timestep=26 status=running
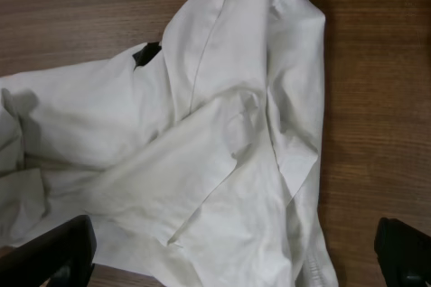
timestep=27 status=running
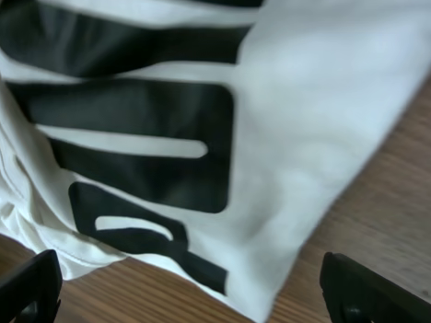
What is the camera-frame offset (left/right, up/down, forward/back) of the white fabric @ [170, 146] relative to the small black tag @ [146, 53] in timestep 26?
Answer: 0.020 m to the right, 0.079 m down and 0.000 m forward
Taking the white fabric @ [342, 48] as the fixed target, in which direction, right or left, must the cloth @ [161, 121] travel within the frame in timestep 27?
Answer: Right
